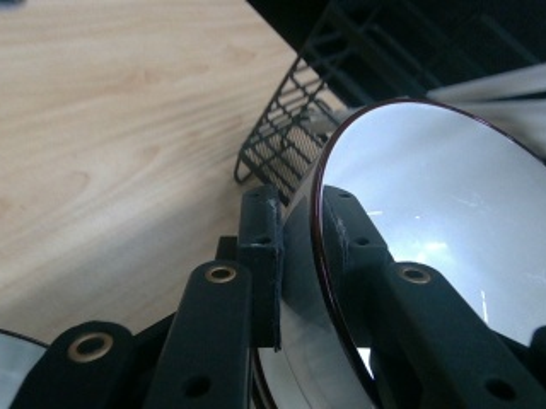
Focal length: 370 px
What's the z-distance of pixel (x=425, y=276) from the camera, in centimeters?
Measured from the camera, pixel (x=425, y=276) is 7.2 cm away.
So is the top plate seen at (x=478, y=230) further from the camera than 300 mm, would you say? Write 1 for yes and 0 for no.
0
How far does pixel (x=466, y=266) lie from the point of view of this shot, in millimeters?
Pixel (x=466, y=266) lies at roughly 185 mm from the camera.
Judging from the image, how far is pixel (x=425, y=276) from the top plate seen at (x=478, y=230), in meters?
The actual distance between pixel (x=425, y=276) and the top plate seen at (x=478, y=230) is close to 0.132 m.
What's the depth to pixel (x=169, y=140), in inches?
The camera sees pixel (x=169, y=140) at a depth of 9.9 in.
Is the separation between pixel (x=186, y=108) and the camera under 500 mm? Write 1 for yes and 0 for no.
1
